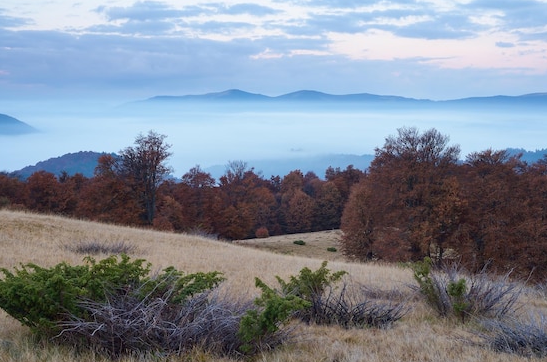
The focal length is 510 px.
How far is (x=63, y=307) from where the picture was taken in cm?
510

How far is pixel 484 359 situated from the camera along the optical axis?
16.9ft

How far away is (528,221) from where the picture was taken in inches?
1026

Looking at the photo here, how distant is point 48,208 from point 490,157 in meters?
38.6

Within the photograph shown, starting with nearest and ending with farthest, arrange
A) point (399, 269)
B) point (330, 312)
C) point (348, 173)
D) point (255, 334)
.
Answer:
point (255, 334)
point (330, 312)
point (399, 269)
point (348, 173)

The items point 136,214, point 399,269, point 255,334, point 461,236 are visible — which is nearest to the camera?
point 255,334

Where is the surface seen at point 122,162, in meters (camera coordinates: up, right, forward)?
(1.52, -12.47, 41.56)

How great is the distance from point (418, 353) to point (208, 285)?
240 centimetres

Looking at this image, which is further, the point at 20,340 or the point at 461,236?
the point at 461,236

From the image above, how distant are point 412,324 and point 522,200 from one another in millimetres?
23949

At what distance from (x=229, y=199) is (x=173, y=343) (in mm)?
53051

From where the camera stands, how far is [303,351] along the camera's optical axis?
17.8ft

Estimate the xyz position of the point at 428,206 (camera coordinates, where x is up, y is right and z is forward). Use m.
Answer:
(-1.42, 8.61, 28.24)

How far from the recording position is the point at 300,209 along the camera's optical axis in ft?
202

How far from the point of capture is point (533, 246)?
25380mm

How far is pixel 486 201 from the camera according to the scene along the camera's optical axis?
90.5ft

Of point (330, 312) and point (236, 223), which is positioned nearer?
point (330, 312)

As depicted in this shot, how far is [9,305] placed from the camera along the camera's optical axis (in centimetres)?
504

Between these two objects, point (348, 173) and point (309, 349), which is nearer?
point (309, 349)

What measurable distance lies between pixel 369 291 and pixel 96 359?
6.21 m

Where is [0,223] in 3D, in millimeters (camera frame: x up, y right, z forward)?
(-1477, -9483, 17361)

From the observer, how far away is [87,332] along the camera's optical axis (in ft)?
16.3

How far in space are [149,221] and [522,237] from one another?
90.0 ft
